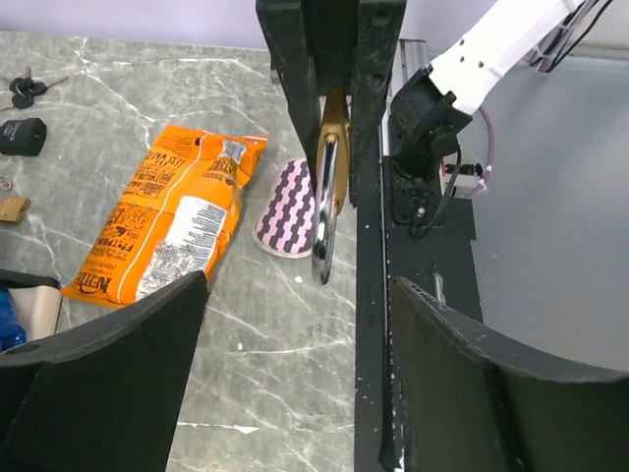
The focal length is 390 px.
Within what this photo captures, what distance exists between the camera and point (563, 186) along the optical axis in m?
0.569

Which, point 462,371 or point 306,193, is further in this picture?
point 306,193

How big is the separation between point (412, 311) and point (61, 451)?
0.088 m

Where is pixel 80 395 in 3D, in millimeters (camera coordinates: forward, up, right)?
(69, -29, -42)

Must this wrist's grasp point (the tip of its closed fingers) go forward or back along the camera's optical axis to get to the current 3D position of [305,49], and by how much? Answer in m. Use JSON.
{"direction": "forward", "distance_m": 0.035}

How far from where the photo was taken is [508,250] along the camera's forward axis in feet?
1.685

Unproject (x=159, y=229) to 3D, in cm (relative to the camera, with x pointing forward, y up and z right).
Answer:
(47.1, 1.1, -18.9)

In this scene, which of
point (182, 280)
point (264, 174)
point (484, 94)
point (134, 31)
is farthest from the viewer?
point (134, 31)

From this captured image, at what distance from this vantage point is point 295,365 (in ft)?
1.436

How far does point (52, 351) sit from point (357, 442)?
0.399 meters

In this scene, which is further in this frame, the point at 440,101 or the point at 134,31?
the point at 134,31

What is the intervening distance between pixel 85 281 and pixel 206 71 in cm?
40.0

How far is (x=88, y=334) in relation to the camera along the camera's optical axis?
3.35 inches

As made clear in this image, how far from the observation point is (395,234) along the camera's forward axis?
0.519 meters

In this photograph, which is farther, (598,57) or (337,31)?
(598,57)

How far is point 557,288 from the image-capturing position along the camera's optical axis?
0.492 meters

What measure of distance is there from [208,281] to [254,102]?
30.9 cm

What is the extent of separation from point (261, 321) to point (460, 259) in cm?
26.8

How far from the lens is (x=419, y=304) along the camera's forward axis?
11.1 cm

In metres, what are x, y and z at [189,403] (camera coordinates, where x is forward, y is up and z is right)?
(0.414, -0.179, -0.134)

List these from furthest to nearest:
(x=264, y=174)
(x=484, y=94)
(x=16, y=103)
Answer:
1. (x=16, y=103)
2. (x=264, y=174)
3. (x=484, y=94)

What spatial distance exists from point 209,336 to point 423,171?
1.165 ft

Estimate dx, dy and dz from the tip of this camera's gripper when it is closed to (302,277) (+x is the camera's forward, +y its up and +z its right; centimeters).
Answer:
(33.7, -3.2, -0.8)

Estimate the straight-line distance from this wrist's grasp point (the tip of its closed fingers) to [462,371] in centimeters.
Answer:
8.2

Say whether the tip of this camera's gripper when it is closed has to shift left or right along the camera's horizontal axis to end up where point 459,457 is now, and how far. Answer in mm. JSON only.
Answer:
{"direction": "right", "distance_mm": 36}

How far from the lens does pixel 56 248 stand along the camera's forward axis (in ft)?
1.605

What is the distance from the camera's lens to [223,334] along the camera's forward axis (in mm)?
449
